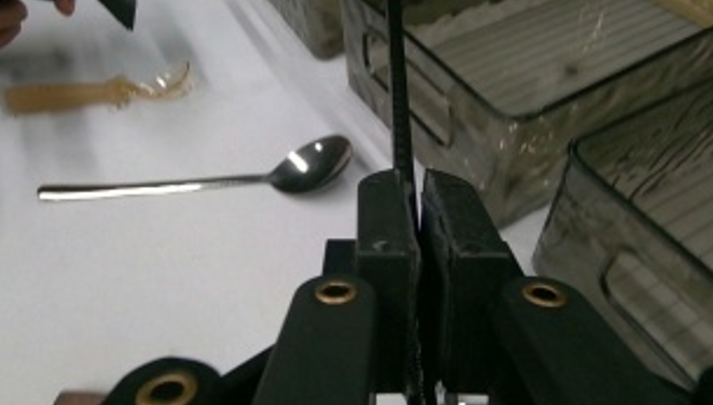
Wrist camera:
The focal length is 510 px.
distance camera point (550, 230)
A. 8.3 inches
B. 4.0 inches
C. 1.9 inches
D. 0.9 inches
A
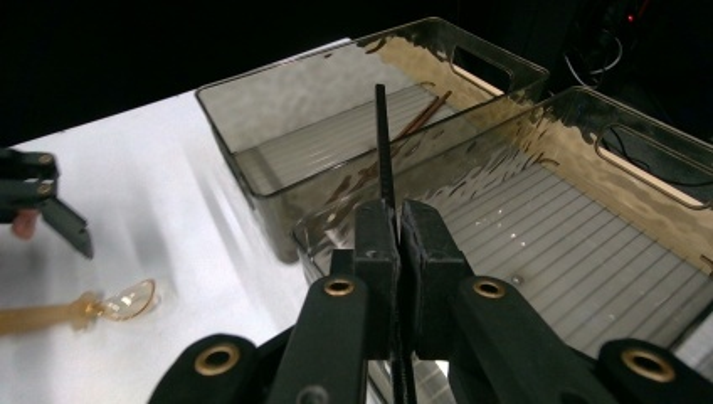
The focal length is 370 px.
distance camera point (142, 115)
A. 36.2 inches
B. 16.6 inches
B
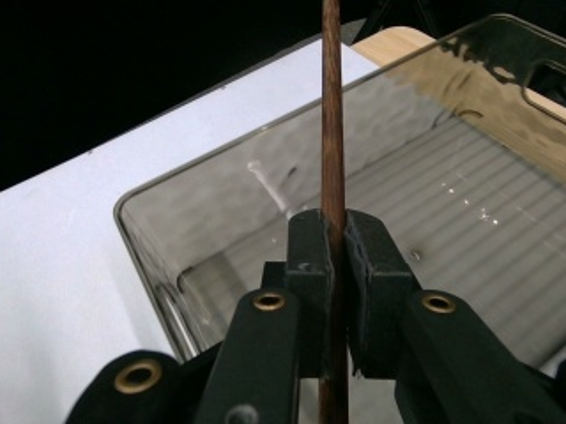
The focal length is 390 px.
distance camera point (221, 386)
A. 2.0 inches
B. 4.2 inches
A
